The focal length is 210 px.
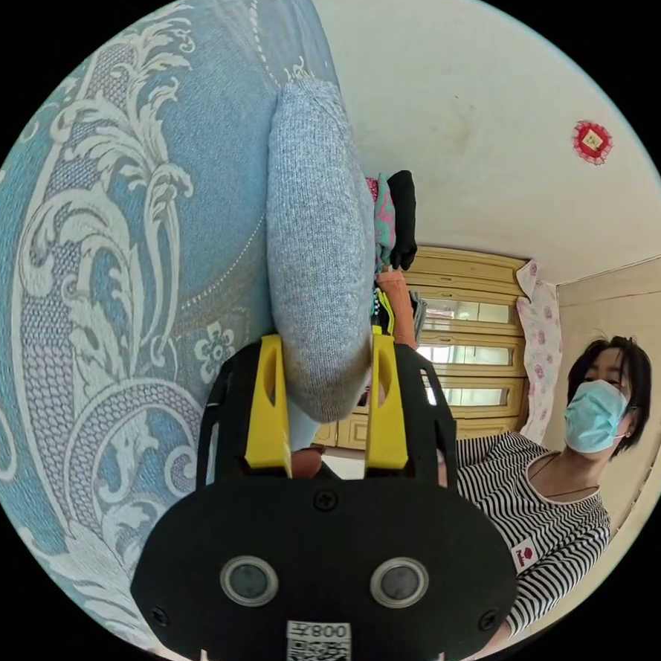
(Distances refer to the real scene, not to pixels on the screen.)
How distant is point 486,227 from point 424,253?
2.098ft

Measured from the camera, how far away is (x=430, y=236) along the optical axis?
1.667 meters

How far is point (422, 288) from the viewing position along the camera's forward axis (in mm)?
1787

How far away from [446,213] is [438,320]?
94.0 cm

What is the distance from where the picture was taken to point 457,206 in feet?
3.761

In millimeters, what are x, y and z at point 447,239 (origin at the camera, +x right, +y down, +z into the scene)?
(1075, -843, 1657)

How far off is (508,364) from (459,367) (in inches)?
23.04

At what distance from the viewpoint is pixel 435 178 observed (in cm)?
93.3

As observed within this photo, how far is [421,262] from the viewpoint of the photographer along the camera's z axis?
1.799 m

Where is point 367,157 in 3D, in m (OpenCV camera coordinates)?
(0.193, -0.879, 0.841)

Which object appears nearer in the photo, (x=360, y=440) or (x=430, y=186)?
(x=430, y=186)

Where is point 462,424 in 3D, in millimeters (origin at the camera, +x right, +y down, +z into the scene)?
(1311, 905, 1678)

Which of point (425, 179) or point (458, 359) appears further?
point (458, 359)

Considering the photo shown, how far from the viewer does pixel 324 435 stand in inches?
77.67

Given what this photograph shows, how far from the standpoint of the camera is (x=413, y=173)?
0.924 m

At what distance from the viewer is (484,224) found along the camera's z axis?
4.140 feet

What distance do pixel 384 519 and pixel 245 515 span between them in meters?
0.037

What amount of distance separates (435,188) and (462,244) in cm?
92.0

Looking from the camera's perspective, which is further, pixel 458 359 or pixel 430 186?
pixel 458 359

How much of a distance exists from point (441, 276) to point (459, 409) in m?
1.274

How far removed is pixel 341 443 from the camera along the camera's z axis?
6.350 ft
